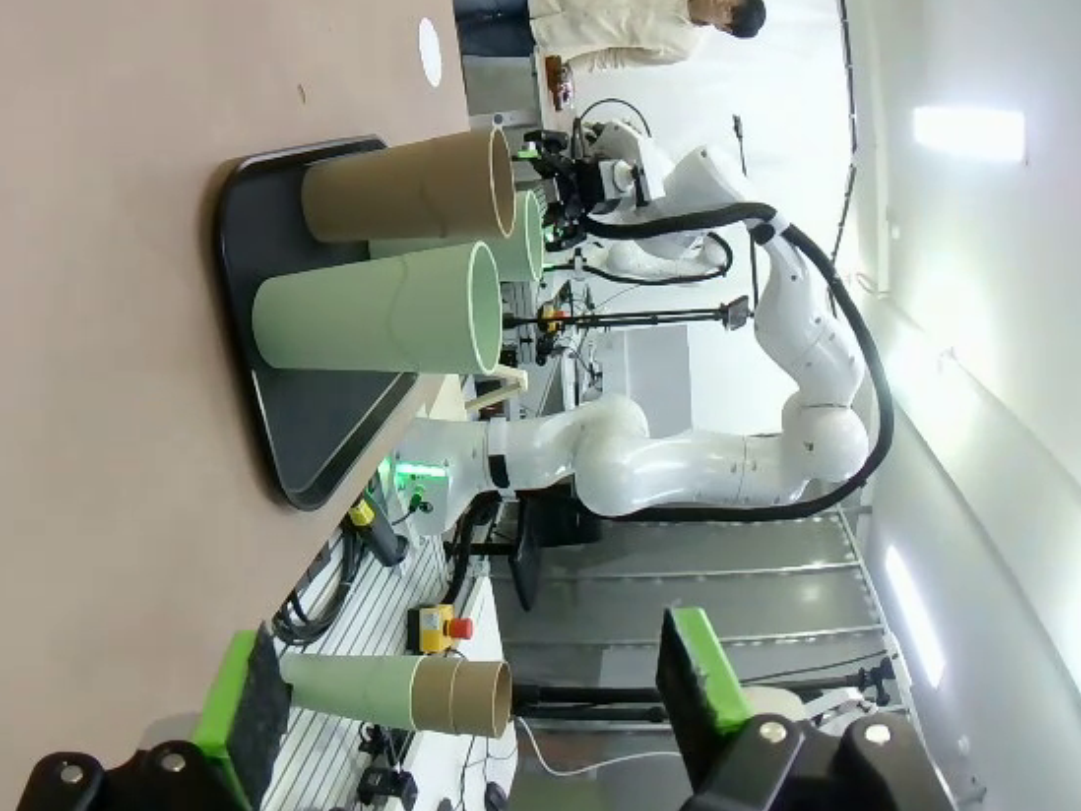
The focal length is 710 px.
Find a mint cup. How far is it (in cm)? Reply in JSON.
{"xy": [422, 310], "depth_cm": 41.6}
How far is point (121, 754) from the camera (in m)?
0.31
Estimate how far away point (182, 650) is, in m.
0.37
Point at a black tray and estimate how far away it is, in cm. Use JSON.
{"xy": [317, 418], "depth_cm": 59.5}
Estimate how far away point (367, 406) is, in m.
0.67
